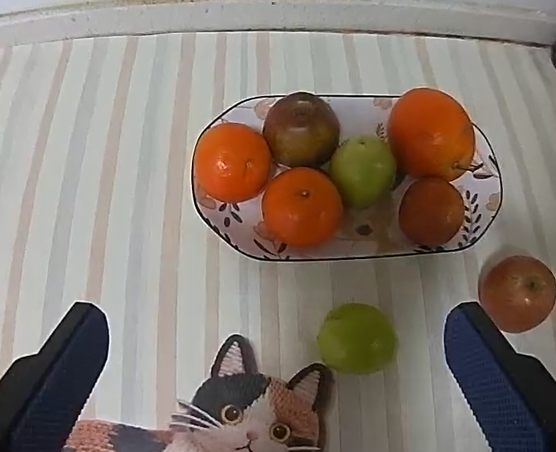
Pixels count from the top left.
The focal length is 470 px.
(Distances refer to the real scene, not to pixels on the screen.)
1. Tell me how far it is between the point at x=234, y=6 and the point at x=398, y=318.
34.8 cm
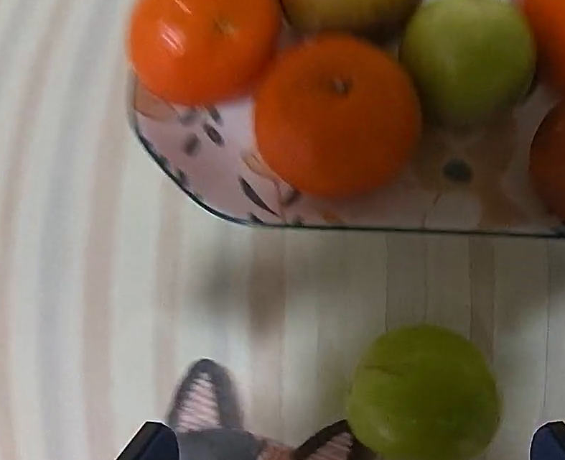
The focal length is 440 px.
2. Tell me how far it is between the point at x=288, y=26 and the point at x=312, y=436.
17.4 cm
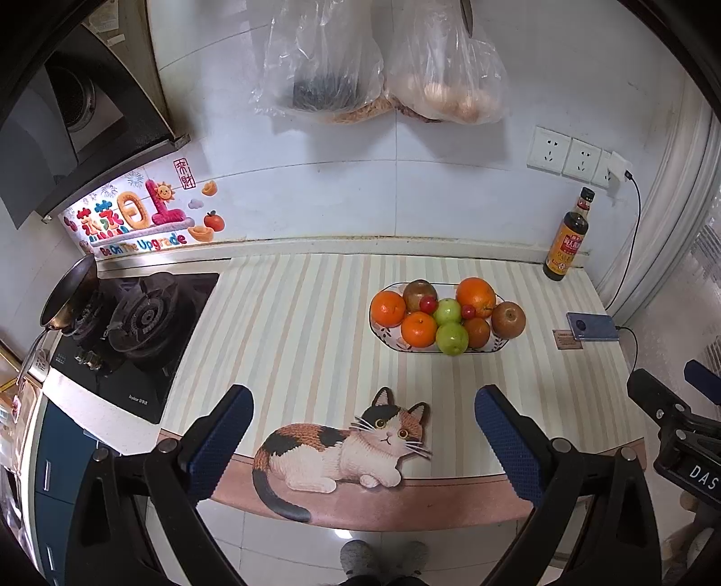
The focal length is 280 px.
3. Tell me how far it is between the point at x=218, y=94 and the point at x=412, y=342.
58.0 cm
